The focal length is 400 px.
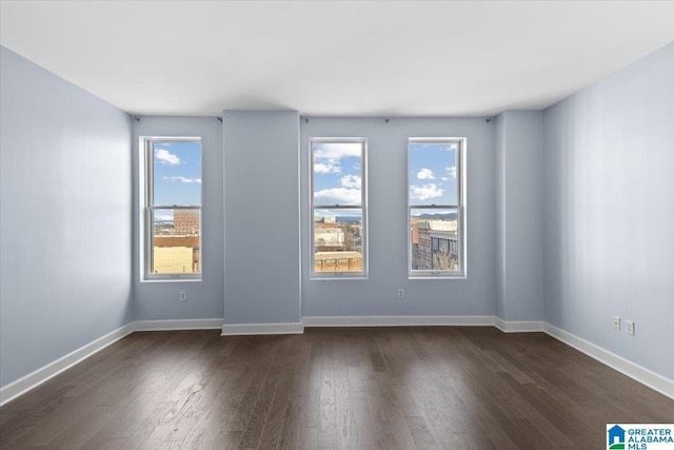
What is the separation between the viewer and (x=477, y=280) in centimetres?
536

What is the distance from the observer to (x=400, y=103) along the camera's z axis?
15.5 ft

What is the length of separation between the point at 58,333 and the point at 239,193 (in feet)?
7.66

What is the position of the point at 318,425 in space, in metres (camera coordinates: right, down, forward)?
(-0.12, 1.34, 2.69)

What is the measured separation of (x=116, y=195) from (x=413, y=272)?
387 centimetres

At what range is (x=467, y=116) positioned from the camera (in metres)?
5.34

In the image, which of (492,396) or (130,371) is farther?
(130,371)

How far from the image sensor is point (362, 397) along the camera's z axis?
10.2ft

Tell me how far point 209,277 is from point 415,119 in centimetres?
347

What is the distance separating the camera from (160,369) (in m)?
3.78

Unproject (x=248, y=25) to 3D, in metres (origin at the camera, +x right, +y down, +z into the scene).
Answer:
(-0.63, -1.40, 2.82)

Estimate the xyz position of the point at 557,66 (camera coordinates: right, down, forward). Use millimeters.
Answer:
(1985, -1421, 3611)

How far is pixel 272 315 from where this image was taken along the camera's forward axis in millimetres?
5004

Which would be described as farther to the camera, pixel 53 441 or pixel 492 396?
pixel 492 396

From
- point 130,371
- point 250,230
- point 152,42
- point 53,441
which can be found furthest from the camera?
point 250,230

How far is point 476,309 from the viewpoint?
5.36 m

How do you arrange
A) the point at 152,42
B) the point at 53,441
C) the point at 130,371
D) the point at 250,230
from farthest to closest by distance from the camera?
the point at 250,230 → the point at 130,371 → the point at 152,42 → the point at 53,441

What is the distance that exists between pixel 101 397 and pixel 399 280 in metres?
3.53

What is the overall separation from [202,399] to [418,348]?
230cm

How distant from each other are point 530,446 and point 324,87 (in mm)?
3486

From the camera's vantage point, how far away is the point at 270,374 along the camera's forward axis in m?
3.62

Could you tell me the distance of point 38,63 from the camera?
3469mm

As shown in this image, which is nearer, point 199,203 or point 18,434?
point 18,434
